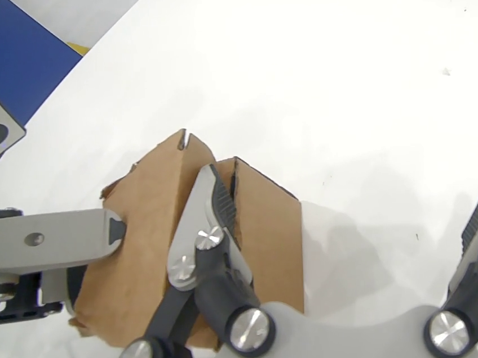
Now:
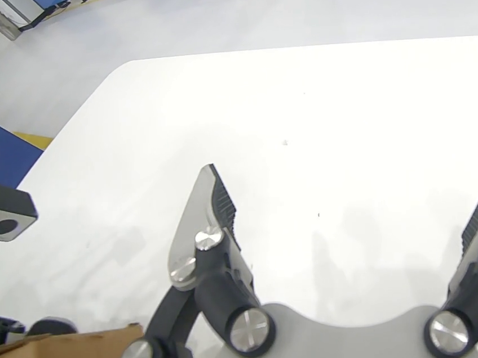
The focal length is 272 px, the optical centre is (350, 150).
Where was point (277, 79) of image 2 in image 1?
out of view
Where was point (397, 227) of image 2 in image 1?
out of view
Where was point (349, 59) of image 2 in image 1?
out of view
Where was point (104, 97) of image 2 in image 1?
out of view
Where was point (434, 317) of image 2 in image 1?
on the gripper
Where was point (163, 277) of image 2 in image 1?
hidden
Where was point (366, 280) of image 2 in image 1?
out of view
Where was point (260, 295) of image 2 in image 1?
[433, 277]
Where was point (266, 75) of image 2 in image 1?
out of view
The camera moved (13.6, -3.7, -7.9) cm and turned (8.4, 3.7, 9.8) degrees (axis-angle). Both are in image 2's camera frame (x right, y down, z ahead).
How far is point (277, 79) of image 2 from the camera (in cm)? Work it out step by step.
Match in image 1: out of view, so can't triangulate
Depth ≈ 40.2 cm
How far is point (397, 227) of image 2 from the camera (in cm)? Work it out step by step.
Match in image 1: out of view, so can't triangulate
Depth ≈ 24.1 cm
